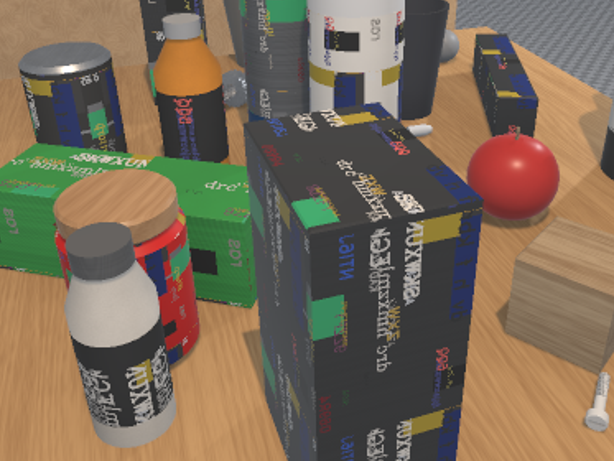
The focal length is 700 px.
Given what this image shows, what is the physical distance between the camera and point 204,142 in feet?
1.94

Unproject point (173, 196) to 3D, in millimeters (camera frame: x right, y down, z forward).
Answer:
(-73, -19, 383)

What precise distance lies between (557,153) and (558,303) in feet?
0.91

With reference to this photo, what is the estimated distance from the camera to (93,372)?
0.35 meters

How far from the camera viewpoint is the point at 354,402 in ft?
0.91

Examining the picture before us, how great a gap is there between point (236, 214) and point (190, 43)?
0.635 feet

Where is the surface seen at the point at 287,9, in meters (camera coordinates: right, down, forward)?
(-0.016, -0.183, 0.569)

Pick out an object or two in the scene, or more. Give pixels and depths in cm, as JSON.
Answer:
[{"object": "bolt", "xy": [598, 412], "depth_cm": 36.6}, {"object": "block", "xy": [576, 292], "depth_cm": 38.7}]

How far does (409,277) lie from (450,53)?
0.64m

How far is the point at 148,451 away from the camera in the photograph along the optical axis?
1.213ft

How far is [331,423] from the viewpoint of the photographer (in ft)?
0.92

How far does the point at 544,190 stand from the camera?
0.51 metres

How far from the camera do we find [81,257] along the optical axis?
317 mm

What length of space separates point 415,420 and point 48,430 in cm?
20.6

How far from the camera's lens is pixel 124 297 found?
0.33 metres
